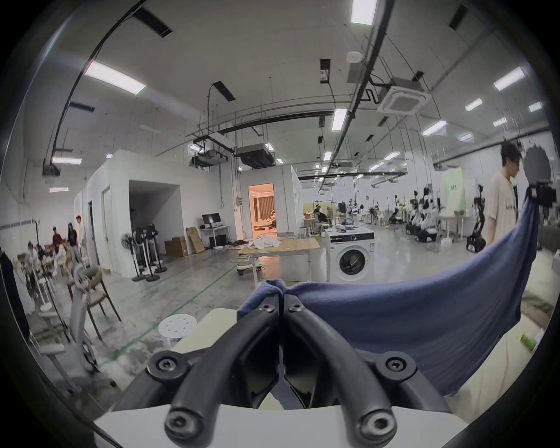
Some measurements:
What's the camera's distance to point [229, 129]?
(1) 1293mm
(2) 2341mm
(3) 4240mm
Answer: (3) 4240mm
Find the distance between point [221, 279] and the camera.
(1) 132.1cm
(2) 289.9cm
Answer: (2) 289.9cm
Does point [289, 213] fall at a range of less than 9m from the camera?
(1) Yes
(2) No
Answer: (1) Yes
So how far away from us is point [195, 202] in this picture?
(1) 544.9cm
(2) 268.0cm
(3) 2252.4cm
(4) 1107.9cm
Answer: (1) 544.9cm
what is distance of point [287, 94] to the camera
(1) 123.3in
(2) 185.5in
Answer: (2) 185.5in
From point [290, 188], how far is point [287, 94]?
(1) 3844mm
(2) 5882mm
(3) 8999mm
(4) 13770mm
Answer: (1) 3844mm
